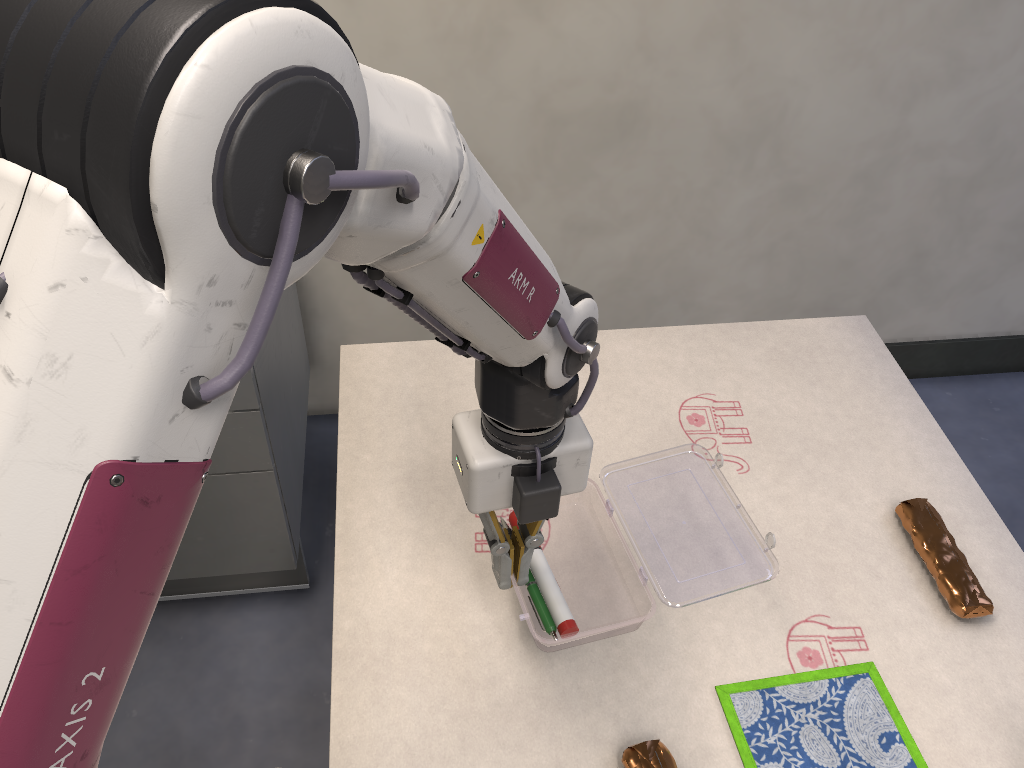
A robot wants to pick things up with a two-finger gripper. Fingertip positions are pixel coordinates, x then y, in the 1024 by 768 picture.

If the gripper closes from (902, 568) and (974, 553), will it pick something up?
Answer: Yes

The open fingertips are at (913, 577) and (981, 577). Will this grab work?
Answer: Yes

